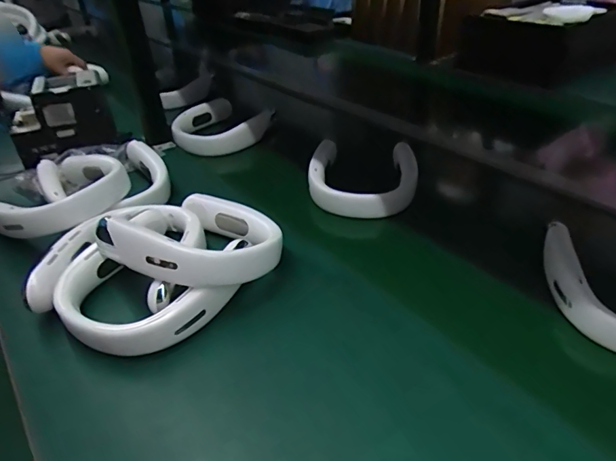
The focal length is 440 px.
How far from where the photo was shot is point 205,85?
116.5cm

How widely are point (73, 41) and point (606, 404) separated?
73.97 inches

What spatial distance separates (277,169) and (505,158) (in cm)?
103.4

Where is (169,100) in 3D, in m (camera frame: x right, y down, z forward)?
(-0.349, -0.327, 1.101)

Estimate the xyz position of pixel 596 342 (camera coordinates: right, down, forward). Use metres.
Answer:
(0.308, 0.120, 0.466)

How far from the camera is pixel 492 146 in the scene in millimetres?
1630

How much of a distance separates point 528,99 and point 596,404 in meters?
1.17

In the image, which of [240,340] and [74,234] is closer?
[240,340]

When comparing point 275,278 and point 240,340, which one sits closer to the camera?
point 240,340

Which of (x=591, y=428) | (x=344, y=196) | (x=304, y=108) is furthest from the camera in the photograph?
(x=304, y=108)

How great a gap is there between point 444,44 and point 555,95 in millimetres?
390

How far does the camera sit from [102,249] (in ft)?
1.82

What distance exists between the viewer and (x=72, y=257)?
55.6 centimetres

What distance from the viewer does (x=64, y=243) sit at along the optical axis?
559 mm

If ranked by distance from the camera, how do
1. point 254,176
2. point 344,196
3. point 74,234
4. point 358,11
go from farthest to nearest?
point 358,11, point 254,176, point 344,196, point 74,234

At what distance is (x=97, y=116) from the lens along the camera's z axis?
83.1cm

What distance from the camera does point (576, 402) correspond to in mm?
454

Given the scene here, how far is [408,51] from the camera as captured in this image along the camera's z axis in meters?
1.49

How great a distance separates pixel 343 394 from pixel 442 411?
0.11 m

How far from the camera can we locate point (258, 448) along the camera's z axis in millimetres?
414

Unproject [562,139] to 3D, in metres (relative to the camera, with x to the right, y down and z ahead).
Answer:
(0.853, -0.306, 1.463)

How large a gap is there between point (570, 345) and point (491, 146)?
130.2 cm

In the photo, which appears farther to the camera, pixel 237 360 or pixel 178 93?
pixel 178 93
